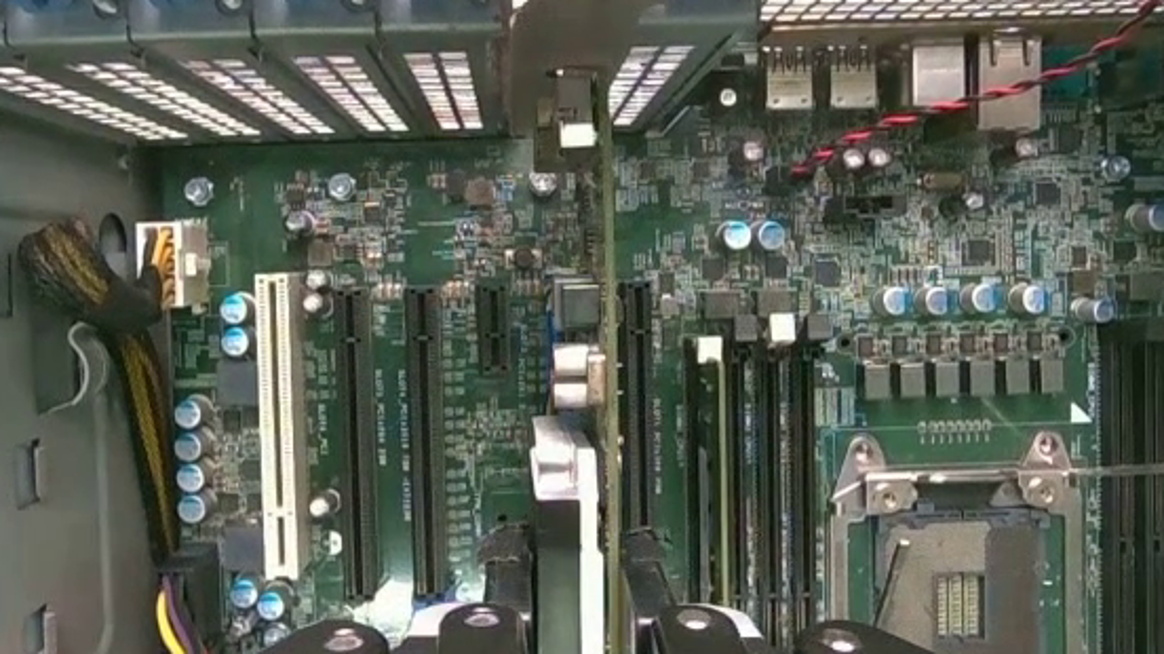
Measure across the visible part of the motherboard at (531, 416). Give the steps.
Physical size ≈ 27.5 cm
Endpoints: (179, 435), (1105, 386)
Size in the image = √((1105 − 179)² + (435 − 386)²) = 927 px
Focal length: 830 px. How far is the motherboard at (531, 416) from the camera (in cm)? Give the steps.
Distance from the camera = focal length × physical size / size in the image = 830 × 27.5 / 927 = 24.6 cm
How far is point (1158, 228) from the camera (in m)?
0.240
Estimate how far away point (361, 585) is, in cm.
24.3
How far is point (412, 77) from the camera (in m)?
0.167
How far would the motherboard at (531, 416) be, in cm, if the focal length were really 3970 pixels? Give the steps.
Distance from the camera = focal length × physical size / size in the image = 3970 × 27.5 / 927 = 117.8 cm
